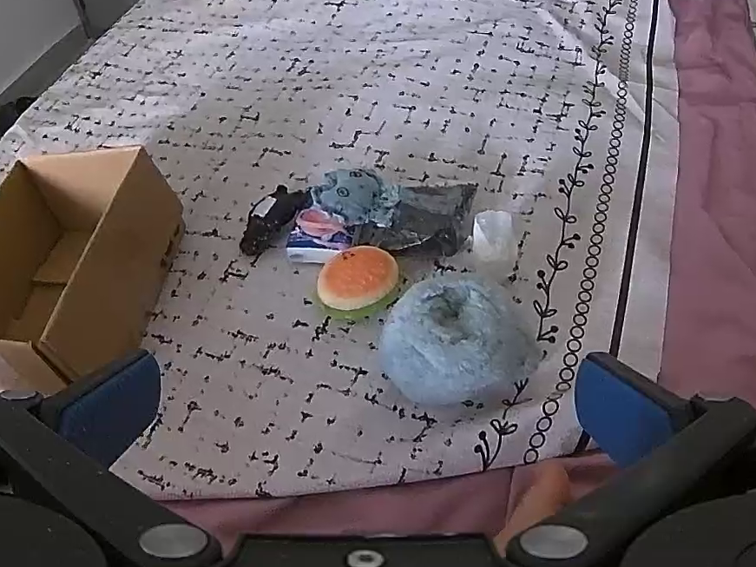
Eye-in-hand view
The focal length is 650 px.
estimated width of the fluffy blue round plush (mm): 86
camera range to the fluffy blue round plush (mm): 369
